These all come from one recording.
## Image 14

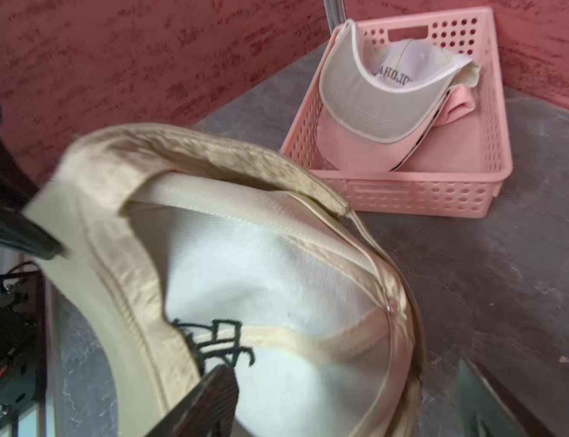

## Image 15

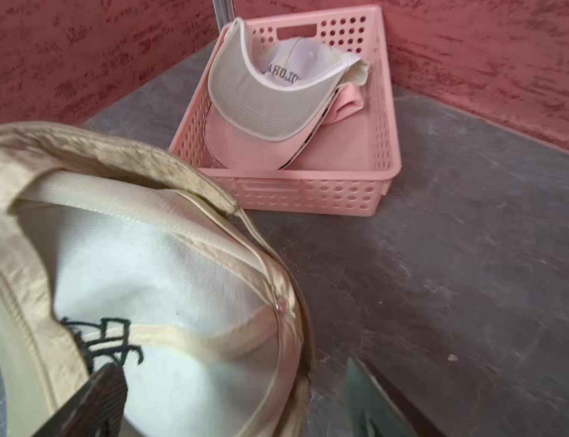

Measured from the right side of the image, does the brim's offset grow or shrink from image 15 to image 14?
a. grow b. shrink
b
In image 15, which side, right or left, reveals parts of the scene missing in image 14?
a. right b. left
a
